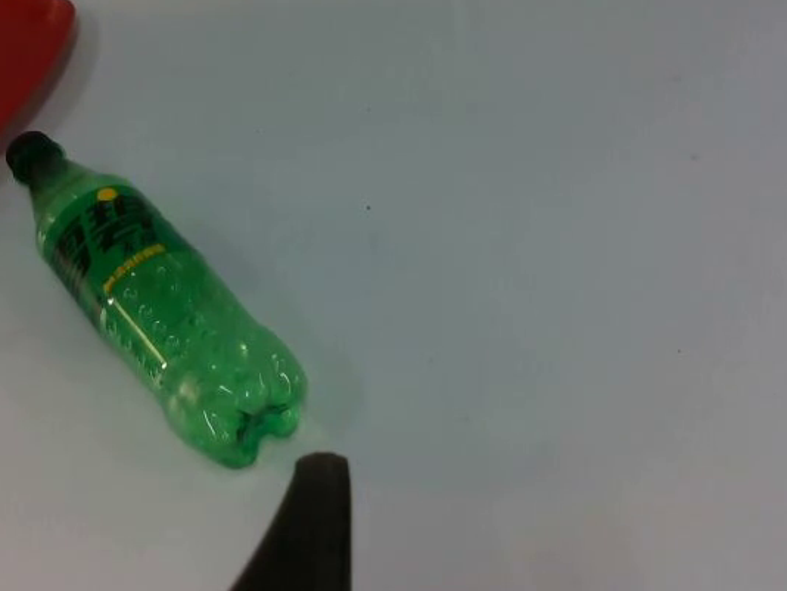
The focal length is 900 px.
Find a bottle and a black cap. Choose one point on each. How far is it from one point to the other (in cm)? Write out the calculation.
Bottle: pixel (227, 382), depth ≈ 40.8 cm
Black cap: pixel (31, 148), depth ≈ 52.1 cm
Gap across the image ≈ 17.4 cm
Depth gap = 52.1 − 40.8 = 11.3 cm
Straight-line distance = √(gap across the image² + depth gap²) = √(17.4² + 11.3²) = 20.7 cm
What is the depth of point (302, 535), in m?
0.091
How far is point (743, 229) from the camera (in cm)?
50.6
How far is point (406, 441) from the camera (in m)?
0.432
